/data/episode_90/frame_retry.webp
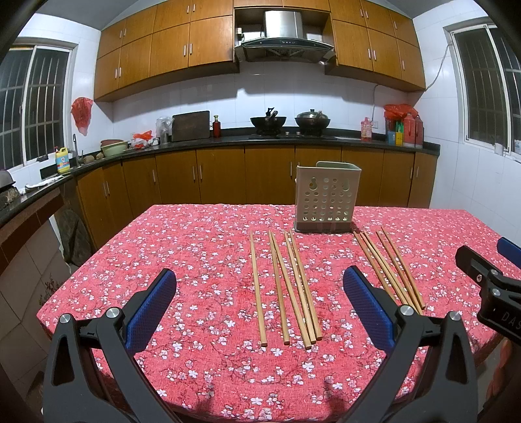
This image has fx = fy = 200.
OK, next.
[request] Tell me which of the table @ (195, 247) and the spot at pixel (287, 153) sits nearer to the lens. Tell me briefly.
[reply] The table @ (195, 247) is nearer the lens.
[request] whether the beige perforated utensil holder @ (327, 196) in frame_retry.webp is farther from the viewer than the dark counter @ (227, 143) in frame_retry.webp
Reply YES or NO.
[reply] NO.
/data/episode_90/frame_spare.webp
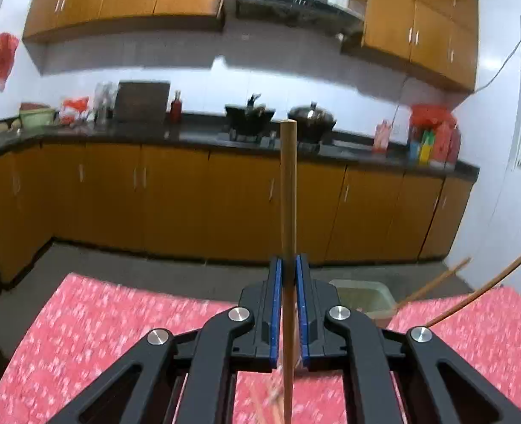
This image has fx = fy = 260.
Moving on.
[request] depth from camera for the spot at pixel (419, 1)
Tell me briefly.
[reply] 1.17 metres, roughly.
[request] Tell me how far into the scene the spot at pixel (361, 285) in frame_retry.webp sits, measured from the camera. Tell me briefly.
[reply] I'd estimate 0.09 metres.
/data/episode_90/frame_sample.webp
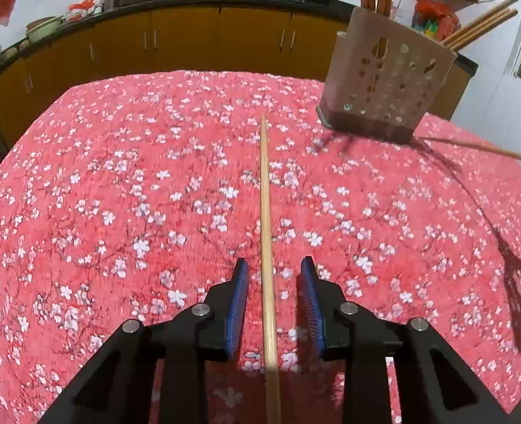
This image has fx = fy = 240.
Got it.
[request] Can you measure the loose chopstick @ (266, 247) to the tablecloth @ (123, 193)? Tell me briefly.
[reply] Around 0.12 metres, point to point.
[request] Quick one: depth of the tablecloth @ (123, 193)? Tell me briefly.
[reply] The depth is 0.16 metres.
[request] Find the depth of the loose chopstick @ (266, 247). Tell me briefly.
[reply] Roughly 0.15 metres.
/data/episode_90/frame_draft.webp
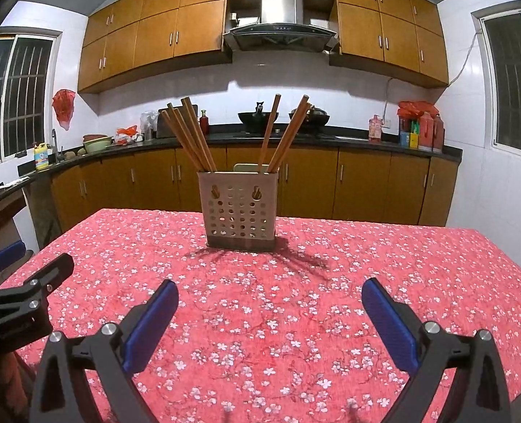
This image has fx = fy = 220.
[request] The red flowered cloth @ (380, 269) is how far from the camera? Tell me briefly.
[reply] It's roughly 0.34 metres from the lens.
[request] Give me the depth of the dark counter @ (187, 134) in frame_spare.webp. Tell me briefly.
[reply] Roughly 1.41 metres.
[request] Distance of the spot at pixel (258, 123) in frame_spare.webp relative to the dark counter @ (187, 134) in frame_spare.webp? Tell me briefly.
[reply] About 0.42 metres.
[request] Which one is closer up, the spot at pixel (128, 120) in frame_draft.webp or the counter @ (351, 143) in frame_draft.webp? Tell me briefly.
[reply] Going with the counter @ (351, 143) in frame_draft.webp.
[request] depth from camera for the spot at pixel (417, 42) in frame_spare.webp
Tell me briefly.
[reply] It's roughly 1.32 metres from the lens.
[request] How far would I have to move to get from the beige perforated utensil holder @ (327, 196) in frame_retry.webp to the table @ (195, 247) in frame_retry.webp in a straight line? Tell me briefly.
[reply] Roughly 0.29 metres.
